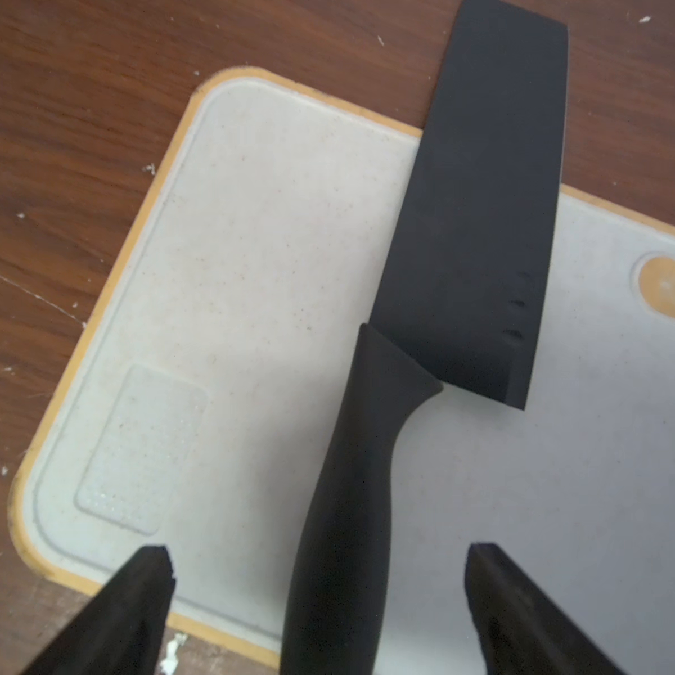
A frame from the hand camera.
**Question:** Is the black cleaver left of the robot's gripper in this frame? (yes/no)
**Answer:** No

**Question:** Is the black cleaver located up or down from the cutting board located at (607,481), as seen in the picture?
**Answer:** Up

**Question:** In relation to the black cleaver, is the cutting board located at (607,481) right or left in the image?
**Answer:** Right

